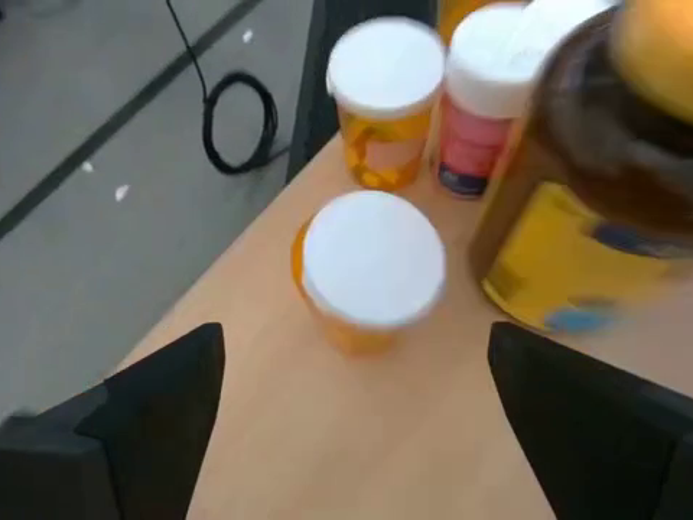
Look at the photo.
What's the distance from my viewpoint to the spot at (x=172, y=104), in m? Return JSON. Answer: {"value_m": 1.55}
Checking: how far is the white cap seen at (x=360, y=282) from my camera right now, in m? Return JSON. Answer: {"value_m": 0.14}
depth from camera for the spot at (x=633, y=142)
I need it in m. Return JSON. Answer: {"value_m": 0.11}
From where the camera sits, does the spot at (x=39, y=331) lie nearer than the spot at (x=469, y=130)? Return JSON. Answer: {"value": false}
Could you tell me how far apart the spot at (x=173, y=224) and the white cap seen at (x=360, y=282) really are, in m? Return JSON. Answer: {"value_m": 1.34}
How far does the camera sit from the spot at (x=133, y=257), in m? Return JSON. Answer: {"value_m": 1.34}
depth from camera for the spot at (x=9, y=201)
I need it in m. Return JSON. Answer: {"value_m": 1.44}
